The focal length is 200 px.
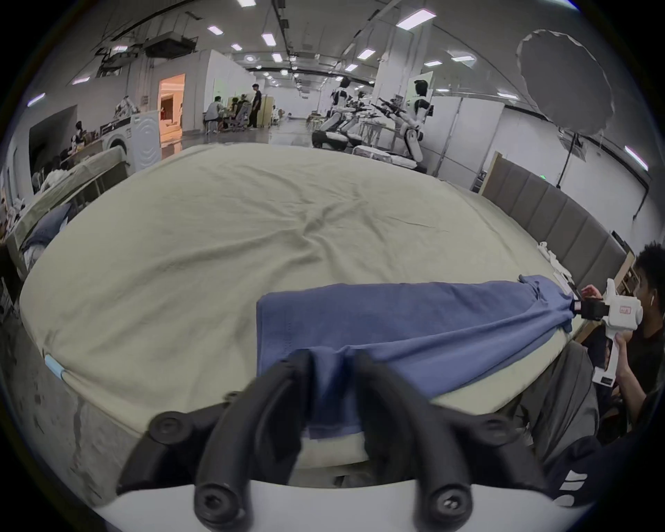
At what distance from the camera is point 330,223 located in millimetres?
314

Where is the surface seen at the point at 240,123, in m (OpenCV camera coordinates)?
(-3.035, -4.717, 4.863)

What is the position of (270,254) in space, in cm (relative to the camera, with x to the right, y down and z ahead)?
(-7.7, -1.6, 23.5)

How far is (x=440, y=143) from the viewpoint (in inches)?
113.88

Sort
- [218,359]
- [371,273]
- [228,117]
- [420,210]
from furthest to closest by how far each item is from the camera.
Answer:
[228,117], [420,210], [371,273], [218,359]

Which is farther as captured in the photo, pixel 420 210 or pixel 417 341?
pixel 420 210

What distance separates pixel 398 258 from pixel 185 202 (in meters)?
0.401

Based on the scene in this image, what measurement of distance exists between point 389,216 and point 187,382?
0.413 metres

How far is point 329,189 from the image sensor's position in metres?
0.438

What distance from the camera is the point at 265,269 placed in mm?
215

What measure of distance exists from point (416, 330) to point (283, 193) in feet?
1.152

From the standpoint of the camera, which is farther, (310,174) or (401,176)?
(401,176)

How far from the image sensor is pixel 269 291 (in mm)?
195

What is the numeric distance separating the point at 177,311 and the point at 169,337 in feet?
0.094

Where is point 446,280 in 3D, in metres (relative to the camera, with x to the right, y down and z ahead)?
(0.169, 0.020, 0.263)

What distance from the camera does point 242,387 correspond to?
121 millimetres

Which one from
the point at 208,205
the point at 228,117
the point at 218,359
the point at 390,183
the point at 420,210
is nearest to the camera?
the point at 218,359

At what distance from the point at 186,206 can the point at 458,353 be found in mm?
450

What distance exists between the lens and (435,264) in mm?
289

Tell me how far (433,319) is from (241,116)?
7.396m

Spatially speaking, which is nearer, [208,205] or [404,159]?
[208,205]

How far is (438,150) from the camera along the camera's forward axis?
2.953 metres

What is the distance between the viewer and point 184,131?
4.279 metres
